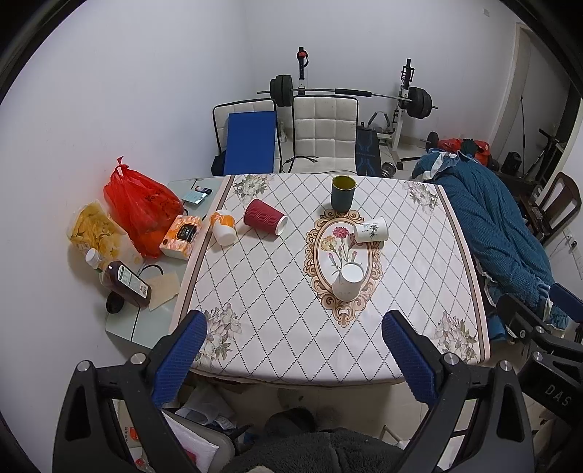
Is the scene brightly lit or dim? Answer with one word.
Bright
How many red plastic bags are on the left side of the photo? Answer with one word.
One
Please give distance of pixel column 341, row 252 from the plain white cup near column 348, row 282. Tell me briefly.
15.1 centimeters
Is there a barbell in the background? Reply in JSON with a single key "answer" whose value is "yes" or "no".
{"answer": "yes"}
